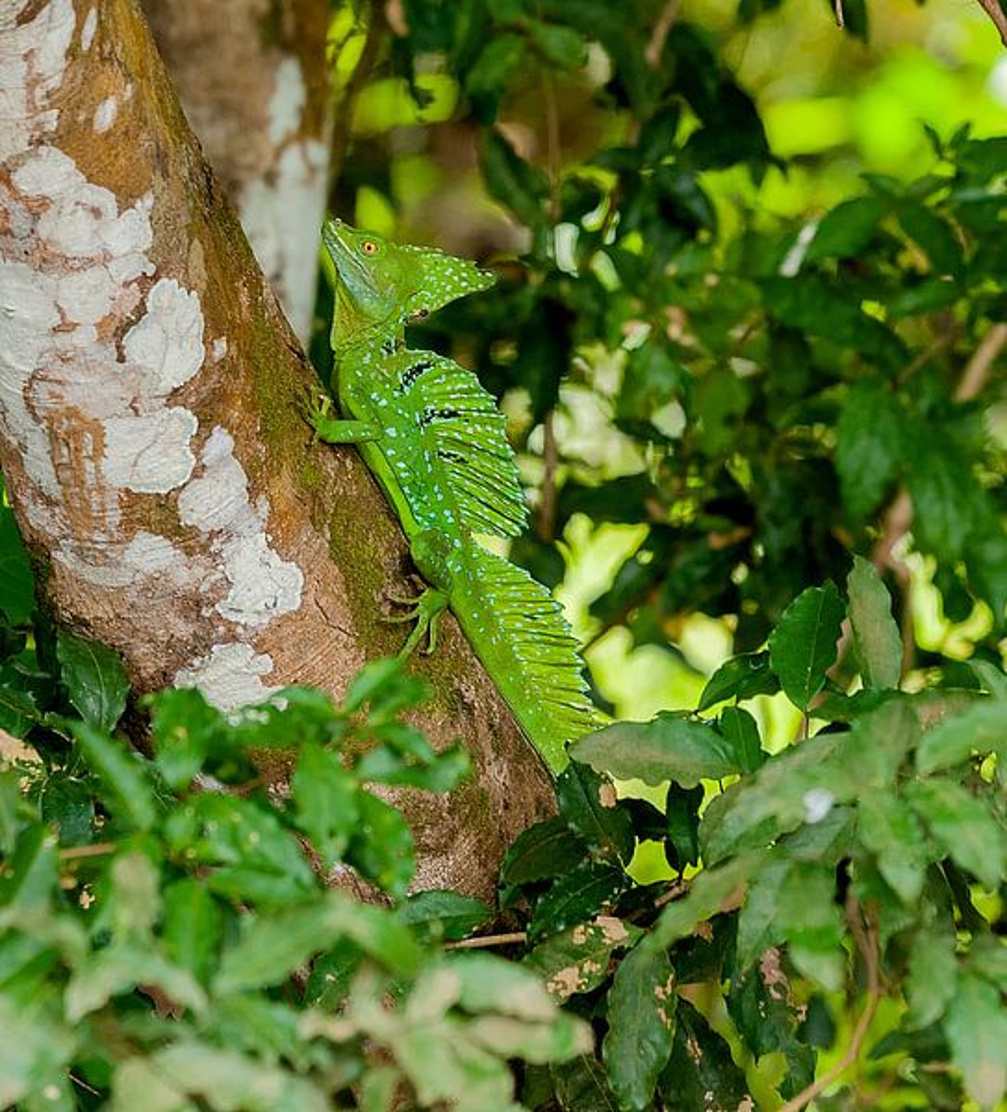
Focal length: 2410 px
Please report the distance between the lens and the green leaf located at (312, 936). 0.911 metres
